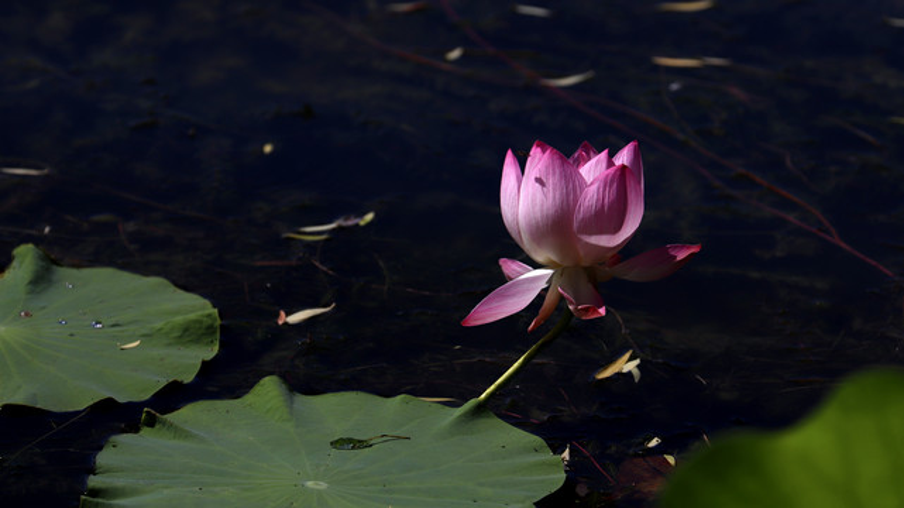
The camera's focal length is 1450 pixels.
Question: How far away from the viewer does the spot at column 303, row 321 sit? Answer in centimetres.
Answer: 142.0 centimetres.

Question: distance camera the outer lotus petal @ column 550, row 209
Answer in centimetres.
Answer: 106.8 centimetres.

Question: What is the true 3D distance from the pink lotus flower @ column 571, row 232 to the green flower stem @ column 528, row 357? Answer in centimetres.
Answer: 11.7 centimetres.

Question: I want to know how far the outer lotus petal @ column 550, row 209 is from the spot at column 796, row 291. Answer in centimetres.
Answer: 52.1 centimetres.

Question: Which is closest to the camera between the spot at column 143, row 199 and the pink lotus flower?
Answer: The pink lotus flower.

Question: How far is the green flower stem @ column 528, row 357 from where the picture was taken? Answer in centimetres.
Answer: 113.3 centimetres.

